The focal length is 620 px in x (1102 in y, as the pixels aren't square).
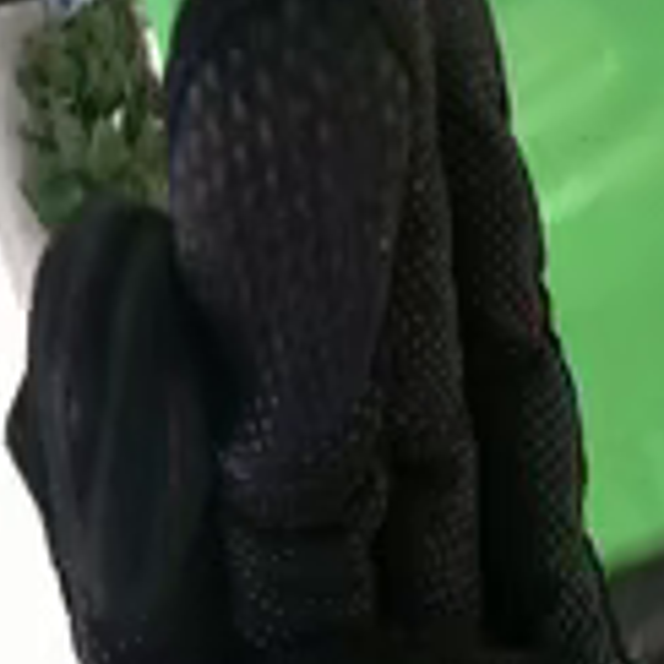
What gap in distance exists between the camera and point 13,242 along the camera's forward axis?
112.13 inches

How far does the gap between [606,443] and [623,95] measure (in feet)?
1.319

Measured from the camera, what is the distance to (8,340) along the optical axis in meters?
2.854

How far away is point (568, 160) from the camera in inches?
47.79

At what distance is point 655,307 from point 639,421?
0.138 meters

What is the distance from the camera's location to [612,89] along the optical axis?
1.173 m

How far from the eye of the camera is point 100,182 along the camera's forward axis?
2931 millimetres

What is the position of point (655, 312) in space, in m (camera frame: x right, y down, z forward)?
(0.652, -0.022, 1.215)

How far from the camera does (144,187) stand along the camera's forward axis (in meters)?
2.971

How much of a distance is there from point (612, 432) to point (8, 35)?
9.298 ft

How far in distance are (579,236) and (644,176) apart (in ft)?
0.451

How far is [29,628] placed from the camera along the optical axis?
309.2 cm

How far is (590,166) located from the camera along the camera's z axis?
1.205m

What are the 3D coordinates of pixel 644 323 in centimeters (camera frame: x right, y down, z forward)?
(63.3, -0.9, 122.2)

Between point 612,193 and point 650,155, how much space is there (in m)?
0.080

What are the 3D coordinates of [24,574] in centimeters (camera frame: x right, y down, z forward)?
(-149.9, 66.4, 304.3)

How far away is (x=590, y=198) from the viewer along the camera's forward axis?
3.970ft
